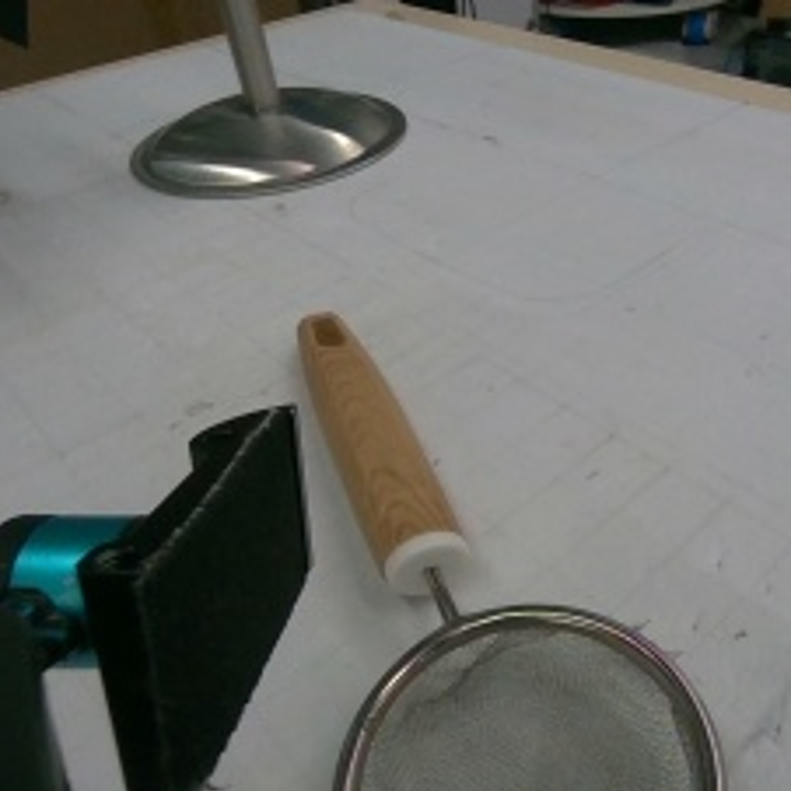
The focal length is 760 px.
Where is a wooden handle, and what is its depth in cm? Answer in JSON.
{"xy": [400, 502], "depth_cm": 17.7}
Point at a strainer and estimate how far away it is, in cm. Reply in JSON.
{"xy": [533, 733], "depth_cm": 15.4}
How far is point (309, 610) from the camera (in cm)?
18.0
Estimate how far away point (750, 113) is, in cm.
41.0
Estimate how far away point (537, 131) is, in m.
0.41
